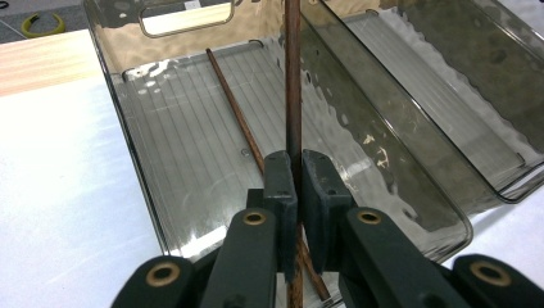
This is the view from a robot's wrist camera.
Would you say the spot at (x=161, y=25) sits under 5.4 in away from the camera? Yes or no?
no
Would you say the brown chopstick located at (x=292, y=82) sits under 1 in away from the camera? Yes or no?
no
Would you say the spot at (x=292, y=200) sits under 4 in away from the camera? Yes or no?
yes
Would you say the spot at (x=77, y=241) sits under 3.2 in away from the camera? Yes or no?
no
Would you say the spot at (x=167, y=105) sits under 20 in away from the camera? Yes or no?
yes
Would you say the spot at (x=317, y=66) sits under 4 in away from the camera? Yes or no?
no
